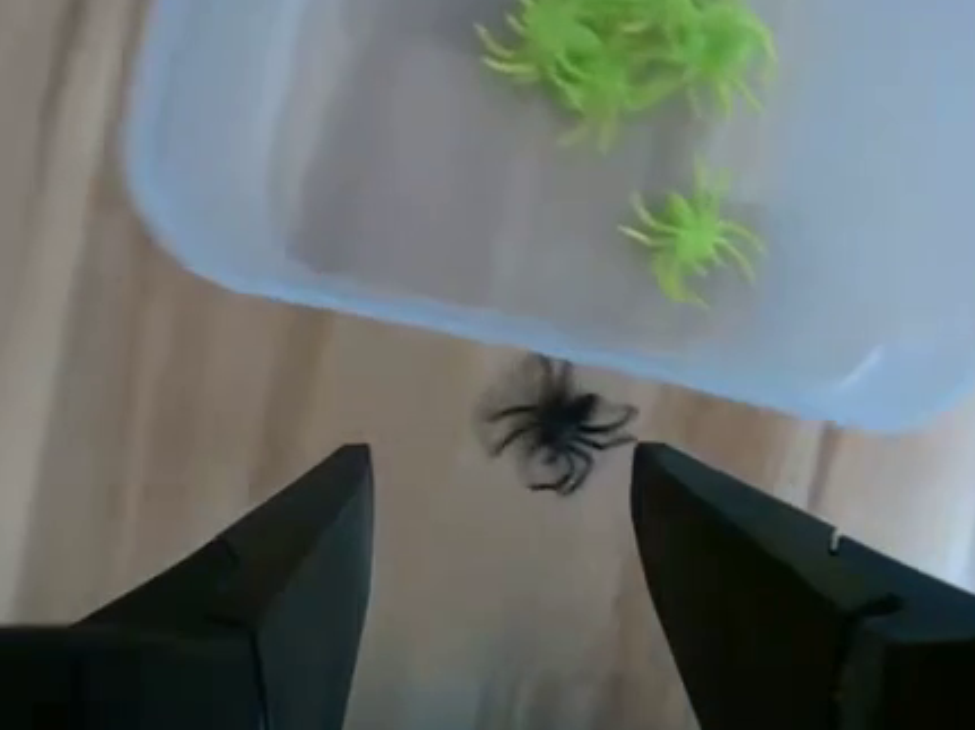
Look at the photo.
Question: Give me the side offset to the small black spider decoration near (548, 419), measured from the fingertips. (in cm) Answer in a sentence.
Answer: Laterally, the small black spider decoration near (548, 419) lies away from the gripper tips by 1.3cm right.

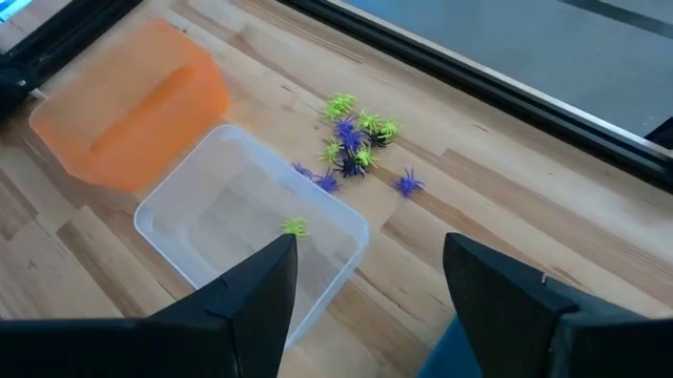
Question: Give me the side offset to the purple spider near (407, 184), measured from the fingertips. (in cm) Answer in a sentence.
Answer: Laterally, the purple spider near (407, 184) lies away from the gripper tips by 5.4cm right.

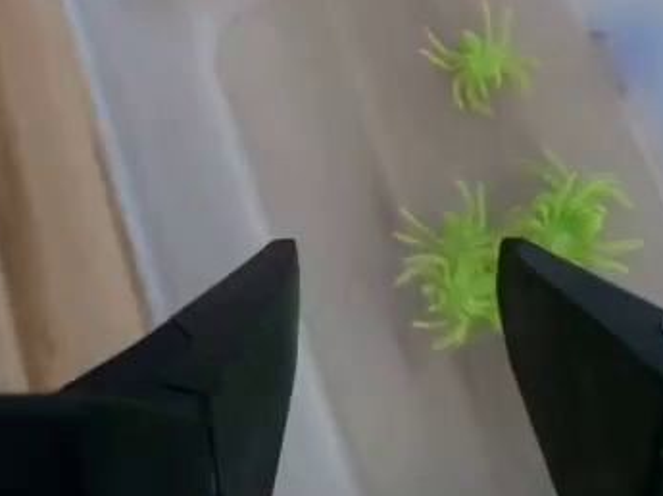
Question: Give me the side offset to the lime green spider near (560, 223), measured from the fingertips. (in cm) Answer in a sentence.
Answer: Laterally, the lime green spider near (560, 223) lies away from the gripper tips by 4.8cm right.

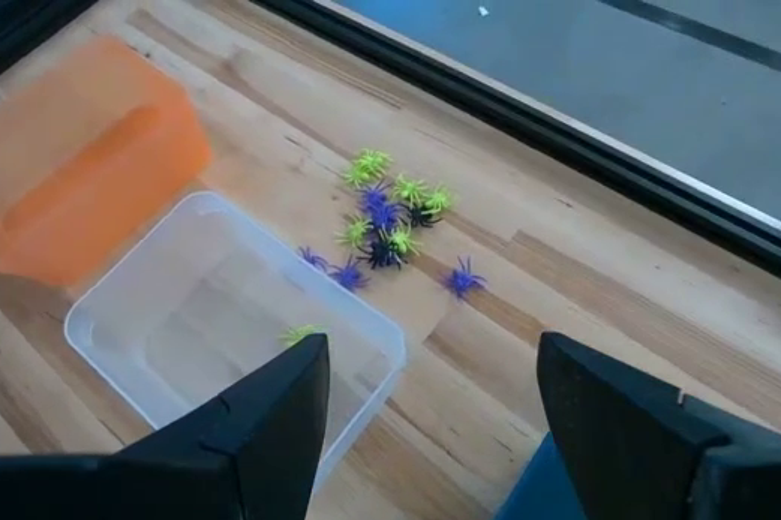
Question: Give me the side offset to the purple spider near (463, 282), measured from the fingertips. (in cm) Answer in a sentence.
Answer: Laterally, the purple spider near (463, 282) lies away from the gripper tips by 3.9cm right.

